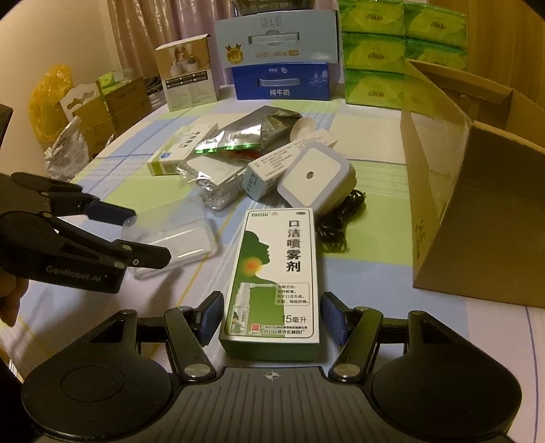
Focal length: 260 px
> Can the hand, opened 0.1 metres, get around the white-green medicine box at (271, 305)?
Yes.
> Work out which of the cardboard box at (303, 36) and the white charger at (320, 177) is closer to the camera.
The white charger.
> What's the depth of the white-green medicine box at (271, 305) in this frame? Round it.
0.13 metres.
> In the actual world, the white-green medicine box at (271, 305) is how far from the cardboard box at (303, 36)? Round it.
0.53 metres.
